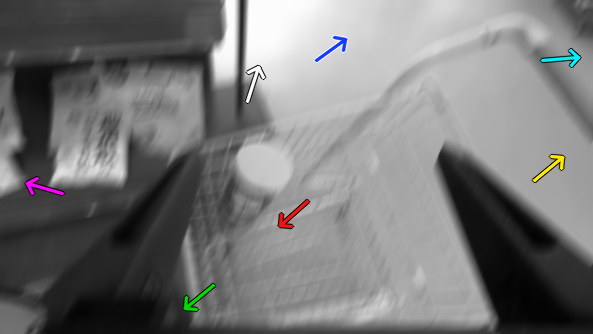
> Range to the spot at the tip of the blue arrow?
1.58 m
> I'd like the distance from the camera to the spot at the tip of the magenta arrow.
0.56 m
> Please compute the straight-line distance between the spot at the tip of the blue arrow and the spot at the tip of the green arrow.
1.42 m
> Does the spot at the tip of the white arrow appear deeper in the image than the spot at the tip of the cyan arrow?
No
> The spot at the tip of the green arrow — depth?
0.96 m
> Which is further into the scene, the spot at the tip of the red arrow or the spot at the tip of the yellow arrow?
The spot at the tip of the yellow arrow
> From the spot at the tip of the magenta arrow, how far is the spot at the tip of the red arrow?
0.69 m
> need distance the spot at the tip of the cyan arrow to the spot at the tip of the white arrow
1.98 m
